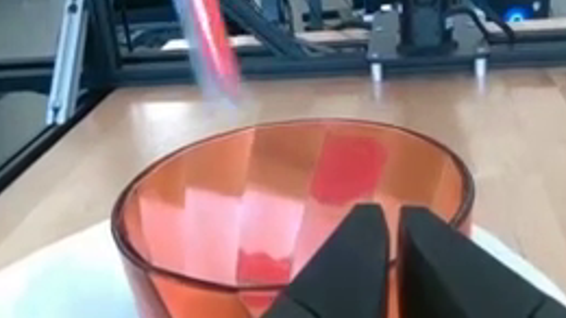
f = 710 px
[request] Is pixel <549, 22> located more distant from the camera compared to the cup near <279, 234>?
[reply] yes
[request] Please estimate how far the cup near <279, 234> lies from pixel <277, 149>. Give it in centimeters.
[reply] about 2.5 cm
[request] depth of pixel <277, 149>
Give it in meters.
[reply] about 0.207 m
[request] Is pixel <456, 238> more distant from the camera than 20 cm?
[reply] no
